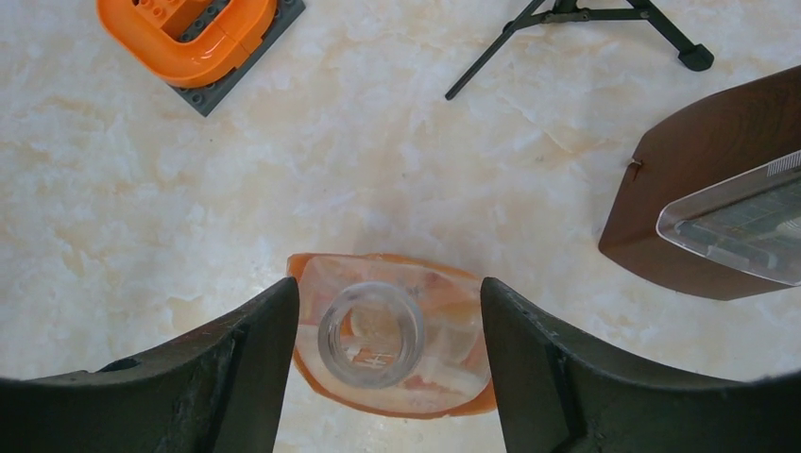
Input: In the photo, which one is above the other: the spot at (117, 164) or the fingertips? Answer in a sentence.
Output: The spot at (117, 164) appears above the fingertips in the photo.
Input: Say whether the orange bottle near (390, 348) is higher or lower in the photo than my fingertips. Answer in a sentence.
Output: The orange bottle near (390, 348) is lower in the photo.
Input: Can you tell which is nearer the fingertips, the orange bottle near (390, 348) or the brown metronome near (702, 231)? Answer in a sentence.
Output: The hand is nearer to either the orange bottle near (390, 348) or the brown metronome near (702, 231), and that one is the orange bottle.
